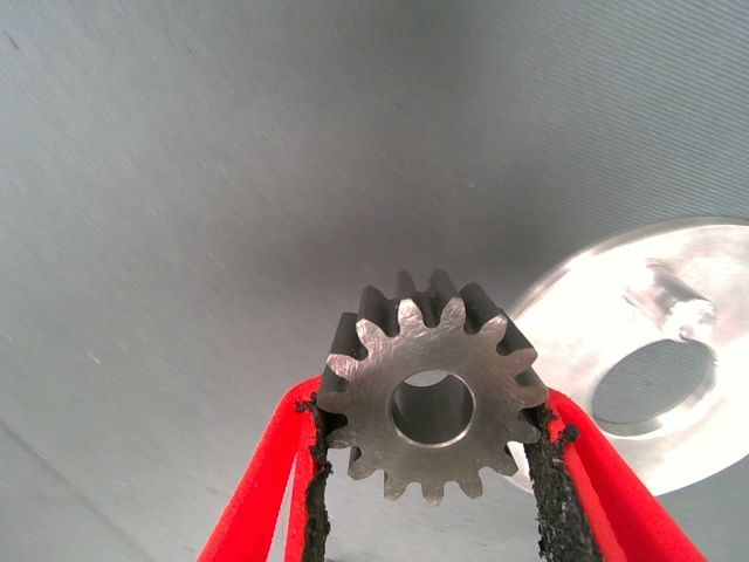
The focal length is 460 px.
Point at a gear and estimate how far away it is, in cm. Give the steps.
Location: (433, 433)
Opposite edges: (404, 491), (468, 284)
Apparent span = √((468 − 404)² + (491 − 284)²) = 217 px
True span ≈ 4.2 cm
Depth = focal length × true span ÷ apparent span = 460 × 4.2 ÷ 217 = 8.9 cm
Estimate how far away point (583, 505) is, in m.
0.068
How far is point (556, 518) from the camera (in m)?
0.075
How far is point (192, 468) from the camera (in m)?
0.178
